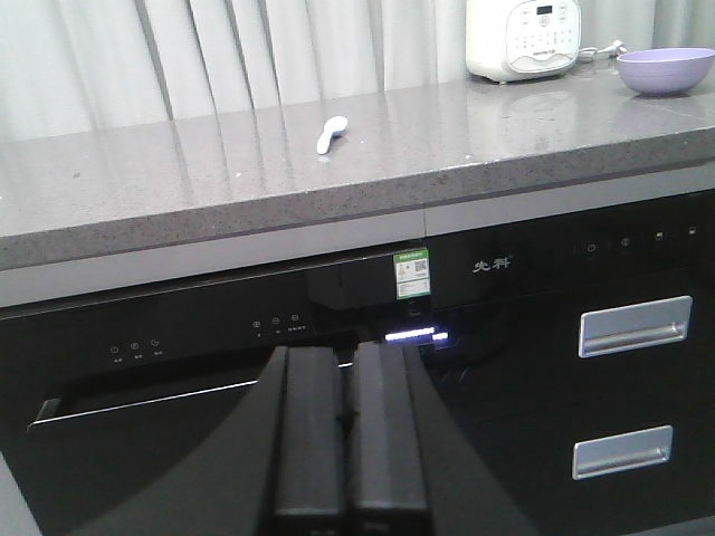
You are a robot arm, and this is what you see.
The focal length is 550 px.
<question>The spot at pixel (57, 146) closer than 230 cm to the lens? Yes or no?</question>
<answer>Yes.</answer>
<question>Could you estimate how far the spot at pixel (656, 17) is from the camera in centimetres? Leave out the unit.</question>
<answer>127.1</answer>
<question>Which one is closer to the lens, the spot at pixel (304, 443) or the spot at pixel (556, 88), in this image?</question>
<answer>spot at pixel (304, 443)</answer>
<question>Is the gap between the camera and the spot at pixel (213, 128) smaller than 80 cm? Yes or no?</question>
<answer>No.</answer>
<question>Estimate depth: the spot at pixel (205, 123). (in centimetres) Leave out the unit.</question>
<answer>113.6</answer>
<question>Less than 200 cm between the lens and the spot at pixel (110, 86)? Yes or no?</question>
<answer>Yes.</answer>
